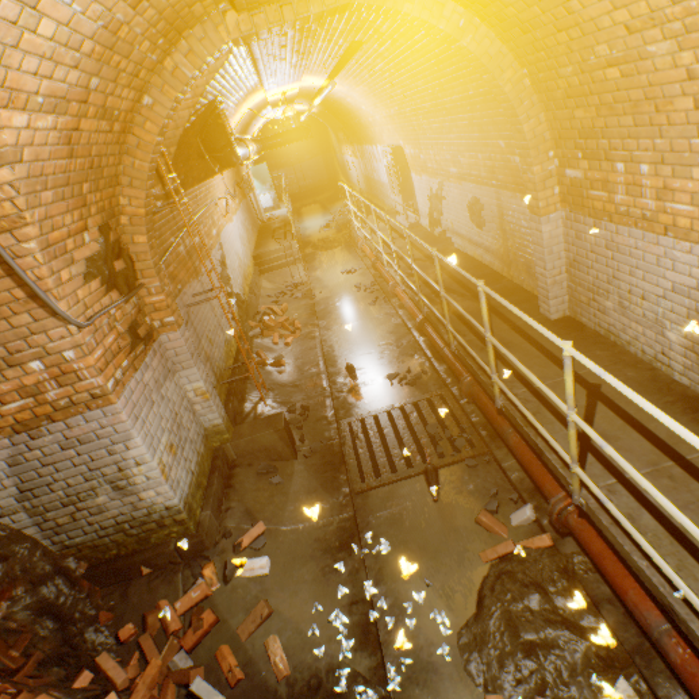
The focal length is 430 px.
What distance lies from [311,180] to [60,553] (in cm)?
2534

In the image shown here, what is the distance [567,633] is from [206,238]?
7.51m

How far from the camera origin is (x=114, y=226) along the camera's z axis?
3.91 metres

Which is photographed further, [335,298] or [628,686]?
[335,298]

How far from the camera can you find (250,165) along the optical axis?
702 inches

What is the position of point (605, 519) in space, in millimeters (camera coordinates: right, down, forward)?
(1694, 1123, 2942)

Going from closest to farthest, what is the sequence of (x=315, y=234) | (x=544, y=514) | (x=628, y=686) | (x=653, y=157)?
(x=628, y=686) → (x=653, y=157) → (x=544, y=514) → (x=315, y=234)

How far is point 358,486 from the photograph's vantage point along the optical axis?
200 inches

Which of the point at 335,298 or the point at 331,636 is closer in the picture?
the point at 331,636

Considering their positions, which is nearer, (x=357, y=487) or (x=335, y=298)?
(x=357, y=487)

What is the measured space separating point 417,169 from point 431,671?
8.82 meters

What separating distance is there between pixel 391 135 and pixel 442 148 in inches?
137

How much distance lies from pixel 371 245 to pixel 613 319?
6677 mm

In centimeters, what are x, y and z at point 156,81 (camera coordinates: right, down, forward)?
(-167, -232, 364)

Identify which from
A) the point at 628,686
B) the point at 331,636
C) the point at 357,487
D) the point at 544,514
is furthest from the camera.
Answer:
the point at 357,487

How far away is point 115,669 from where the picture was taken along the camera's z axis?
356 centimetres

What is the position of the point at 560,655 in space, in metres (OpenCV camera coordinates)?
(1.48, 2.13, 3.13)

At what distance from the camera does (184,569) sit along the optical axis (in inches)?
164

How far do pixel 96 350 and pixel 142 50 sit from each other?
2.25 metres

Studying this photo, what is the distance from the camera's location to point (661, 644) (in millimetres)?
2722

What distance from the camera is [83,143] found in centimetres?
296

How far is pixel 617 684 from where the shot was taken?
294cm

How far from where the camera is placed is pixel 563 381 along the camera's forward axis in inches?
167
